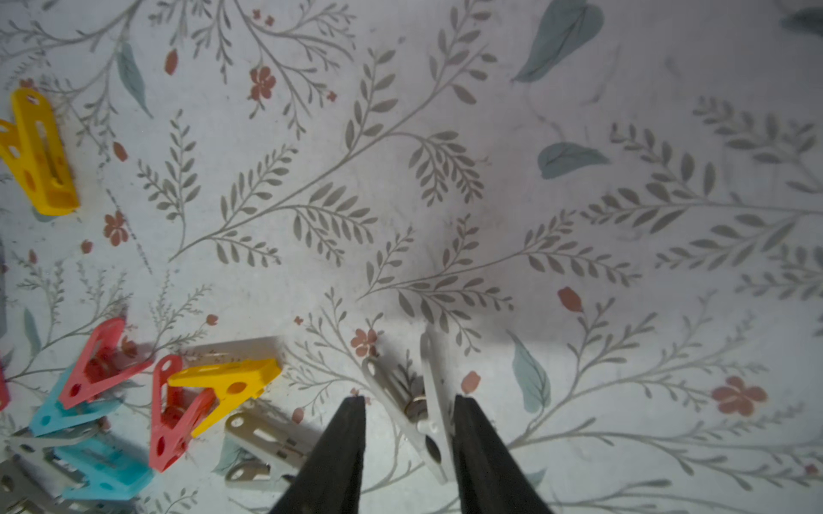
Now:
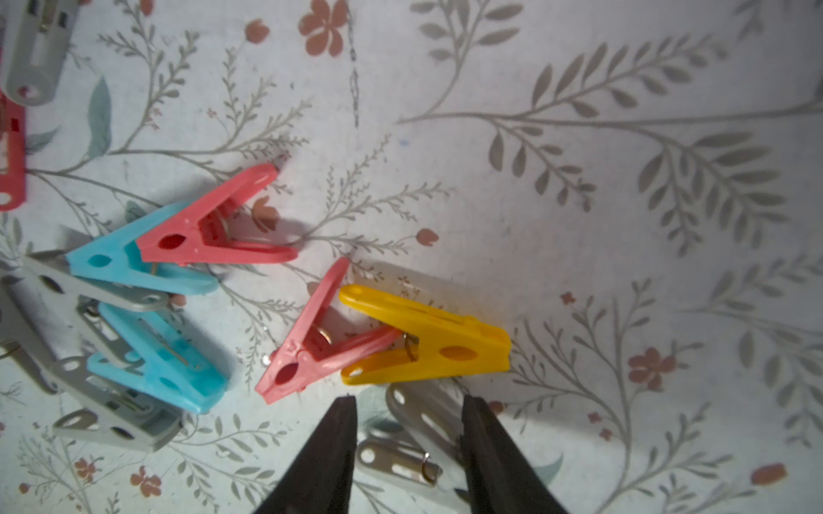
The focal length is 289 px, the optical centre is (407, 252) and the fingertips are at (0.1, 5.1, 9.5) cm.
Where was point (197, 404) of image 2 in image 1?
[125, 493]
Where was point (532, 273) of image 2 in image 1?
[273, 314]
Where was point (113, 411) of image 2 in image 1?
out of view
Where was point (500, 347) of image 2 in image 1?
[257, 373]
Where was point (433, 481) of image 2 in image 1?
[270, 476]
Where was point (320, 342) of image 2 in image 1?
[179, 415]
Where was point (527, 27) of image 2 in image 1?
[203, 182]
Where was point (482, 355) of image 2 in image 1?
[249, 383]
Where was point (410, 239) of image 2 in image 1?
[204, 325]
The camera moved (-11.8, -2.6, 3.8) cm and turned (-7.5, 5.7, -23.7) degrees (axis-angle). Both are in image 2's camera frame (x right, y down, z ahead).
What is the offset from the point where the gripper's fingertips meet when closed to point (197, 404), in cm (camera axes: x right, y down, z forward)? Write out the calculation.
In image 1: (125, 493)
Lens distortion: small
Without the rotation = (125, 493) rotated by (7.5, -5.7, 23.7) degrees = (15, 320)
Parallax in x = 15 - 197 = -182 px
Pixels from centre = 15 - 407 = -392 px
Depth = (focal length × move right - pixels from centre × move ahead) / parallax = (289 × (-11.8) - (-392) × 3.8) / (-182) = (-3410.2 - (-1489.6)) / (-182) = -1920.6 / (-182) = 10.6 cm
Right of the camera ≈ -7.8 cm
Down from the camera ≈ 5.2 cm
Offset = (right, down, depth) - fingertips = (-7.8, 5.2, 10.6) - (0.1, 5.1, 9.5) = (-7.9, 0.1, 1.1) cm
Is that point where the fingertips would close? no
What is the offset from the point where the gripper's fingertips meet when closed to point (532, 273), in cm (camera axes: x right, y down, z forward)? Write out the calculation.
In image 1: (273, 314)
Lens distortion: small
Without the rotation = (273, 314) rotated by (7.5, -5.7, 23.7) degrees = (231, 211)
Parallax in x = 231 - 532 = -301 px
Pixels from centre = 231 - 407 = -176 px
Depth = (focal length × move right - pixels from centre × move ahead) / parallax = (289 × (-11.8) - (-176) × 3.8) / (-301) = (-3410.2 - (-668.8)) / (-301) = -2741.4 / (-301) = 9.1 cm
Right of the camera = (x - centre x) × depth / focal length = (532 - 407) × 9.1 / 289 = 3.9 cm
Down from the camera = (y - centre y) × depth / focal length = (273 - 252) × 9.1 / 289 = 0.7 cm
Offset = (right, down, depth) - fingertips = (3.9, 0.7, 9.1) - (0.1, 5.1, 9.5) = (3.8, -4.4, -0.4) cm
Is that point where the fingertips would close? no
